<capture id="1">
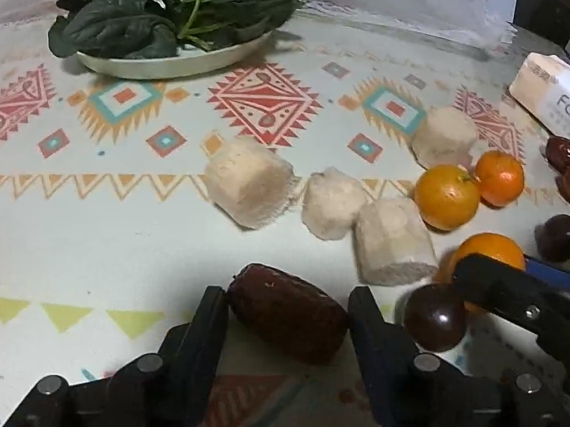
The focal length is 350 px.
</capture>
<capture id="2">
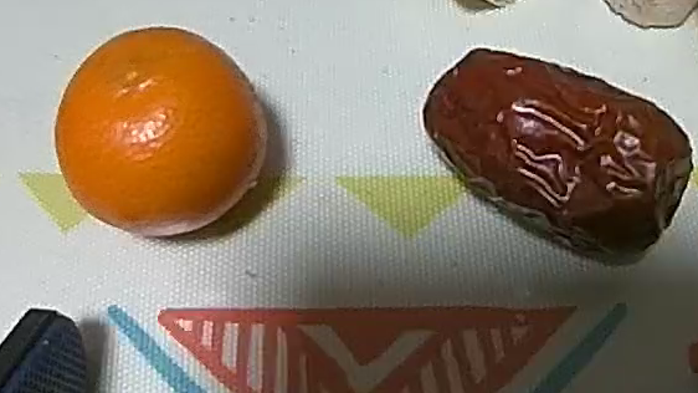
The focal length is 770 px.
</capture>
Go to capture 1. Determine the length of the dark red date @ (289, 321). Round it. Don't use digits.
four centimetres

